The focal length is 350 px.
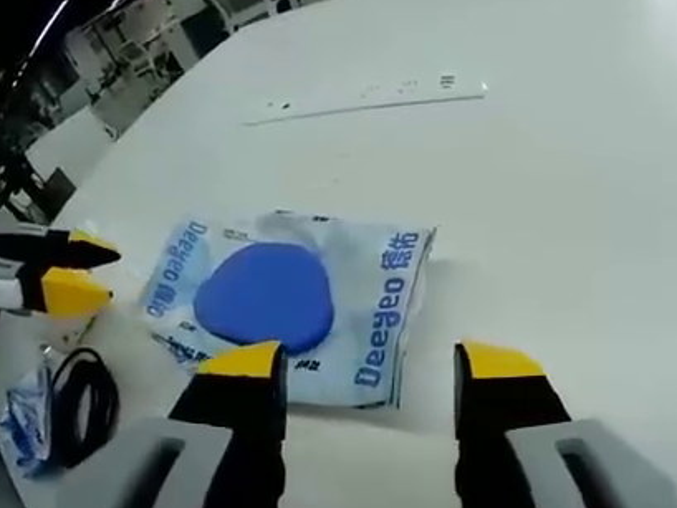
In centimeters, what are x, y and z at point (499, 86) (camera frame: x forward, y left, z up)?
(27.9, -15.3, 15.5)

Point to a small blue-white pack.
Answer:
(22,424)

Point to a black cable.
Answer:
[83,402]

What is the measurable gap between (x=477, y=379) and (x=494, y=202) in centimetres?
15.7

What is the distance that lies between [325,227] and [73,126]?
2134 mm

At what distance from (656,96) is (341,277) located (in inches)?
12.55

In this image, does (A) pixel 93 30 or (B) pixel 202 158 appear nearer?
(B) pixel 202 158

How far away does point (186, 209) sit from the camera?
34.7 centimetres

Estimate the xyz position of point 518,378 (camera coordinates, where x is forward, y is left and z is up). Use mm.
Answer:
(82, -47, -36)

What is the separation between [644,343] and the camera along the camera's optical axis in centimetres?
12.3

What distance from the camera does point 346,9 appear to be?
635 millimetres

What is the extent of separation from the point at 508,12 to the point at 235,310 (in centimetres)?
51.7

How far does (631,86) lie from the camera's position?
21.1 centimetres

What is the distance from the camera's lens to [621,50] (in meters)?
0.241

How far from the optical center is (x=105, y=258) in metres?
0.240

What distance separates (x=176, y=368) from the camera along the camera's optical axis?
0.229 metres

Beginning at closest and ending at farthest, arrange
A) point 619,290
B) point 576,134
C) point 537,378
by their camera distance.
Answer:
1. point 537,378
2. point 619,290
3. point 576,134

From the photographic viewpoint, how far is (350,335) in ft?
0.598

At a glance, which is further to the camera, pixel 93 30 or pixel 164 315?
pixel 93 30
